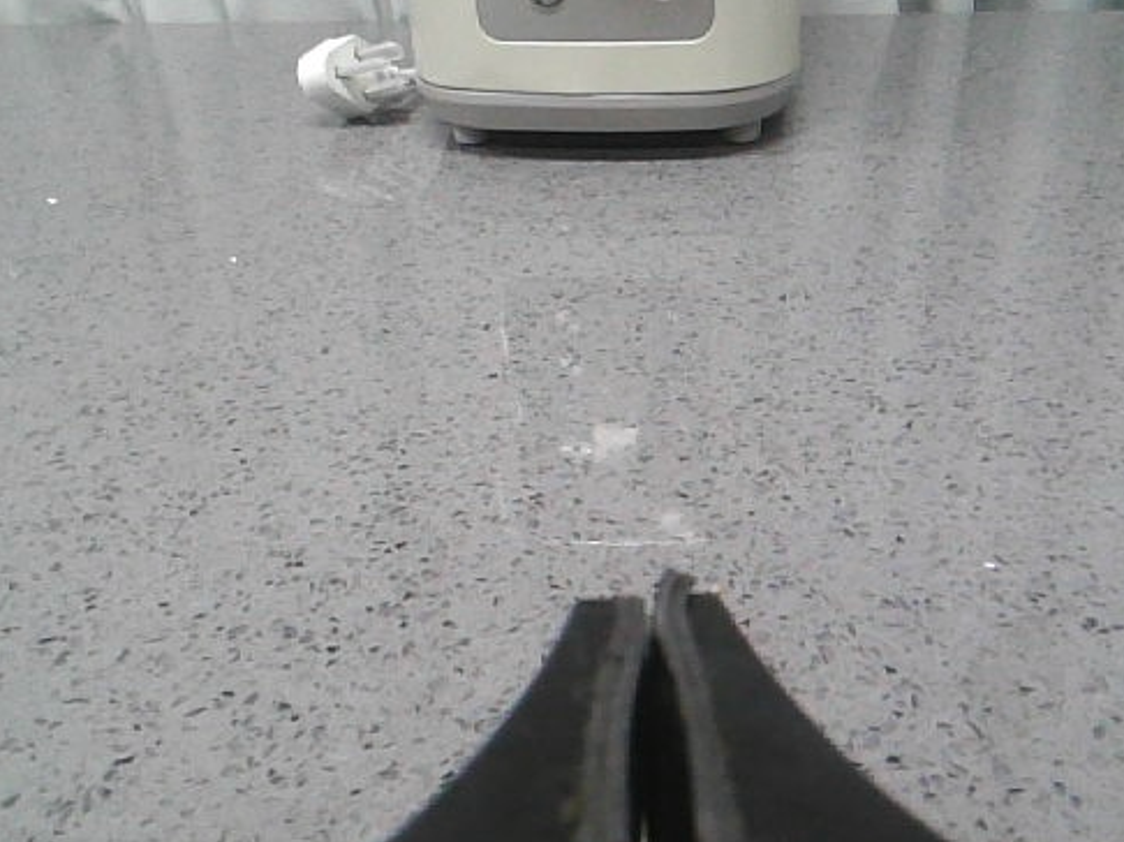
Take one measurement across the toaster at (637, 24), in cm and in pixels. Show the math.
Real span ≈ 14.1 cm
Edge pixels: (412, 24), (799, 24)
Apparent span = 799 - 412 = 387 px
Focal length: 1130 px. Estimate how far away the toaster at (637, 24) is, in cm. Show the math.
Distance from the camera = focal length × real span / apparent span = 1130 × 14.1 / 387 = 41.2 cm
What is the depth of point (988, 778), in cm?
17.5
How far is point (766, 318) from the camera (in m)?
0.312
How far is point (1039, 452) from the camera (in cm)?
25.1
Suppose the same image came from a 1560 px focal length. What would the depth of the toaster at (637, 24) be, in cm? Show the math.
Distance from the camera = focal length × real span / apparent span = 1560 × 14.1 / 387 = 56.8 cm
